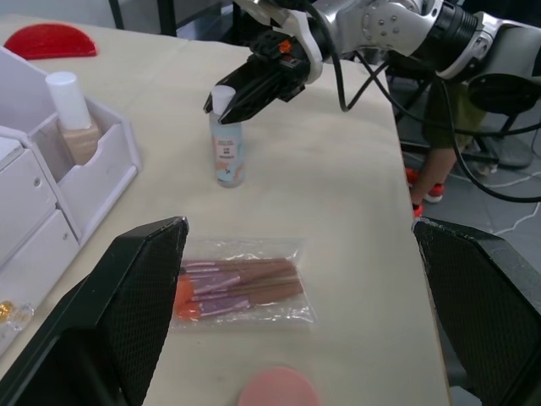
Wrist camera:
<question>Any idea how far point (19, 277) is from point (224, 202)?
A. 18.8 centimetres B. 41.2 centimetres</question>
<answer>A</answer>
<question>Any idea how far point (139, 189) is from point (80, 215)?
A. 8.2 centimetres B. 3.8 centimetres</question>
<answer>A</answer>
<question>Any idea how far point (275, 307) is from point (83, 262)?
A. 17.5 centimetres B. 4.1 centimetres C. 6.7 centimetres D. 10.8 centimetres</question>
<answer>A</answer>
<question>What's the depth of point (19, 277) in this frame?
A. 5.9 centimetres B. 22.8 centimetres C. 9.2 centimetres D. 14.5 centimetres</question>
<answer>B</answer>
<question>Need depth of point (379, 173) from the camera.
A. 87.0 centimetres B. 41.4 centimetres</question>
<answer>B</answer>
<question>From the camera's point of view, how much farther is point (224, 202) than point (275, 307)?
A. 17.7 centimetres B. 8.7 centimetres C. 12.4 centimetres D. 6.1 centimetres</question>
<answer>B</answer>
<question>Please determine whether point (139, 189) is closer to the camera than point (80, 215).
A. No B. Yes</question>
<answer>A</answer>
